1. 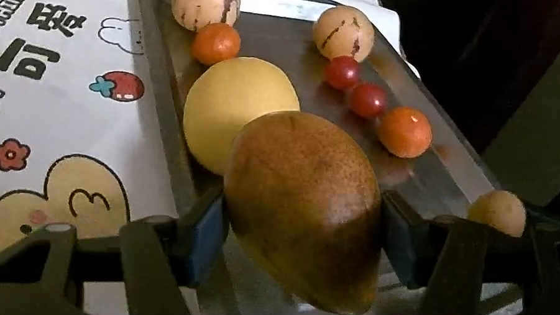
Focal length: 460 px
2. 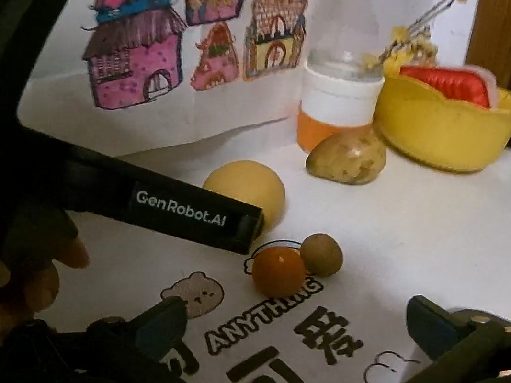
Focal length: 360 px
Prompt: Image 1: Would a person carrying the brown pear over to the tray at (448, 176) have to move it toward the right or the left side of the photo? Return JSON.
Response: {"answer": "right"}

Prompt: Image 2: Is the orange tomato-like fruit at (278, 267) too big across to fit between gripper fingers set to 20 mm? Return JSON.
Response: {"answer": true}

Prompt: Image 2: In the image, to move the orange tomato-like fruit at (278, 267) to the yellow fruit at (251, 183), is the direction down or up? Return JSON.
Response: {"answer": "up"}

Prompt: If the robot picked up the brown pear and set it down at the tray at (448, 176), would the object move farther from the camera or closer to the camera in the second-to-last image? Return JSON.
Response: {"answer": "farther"}

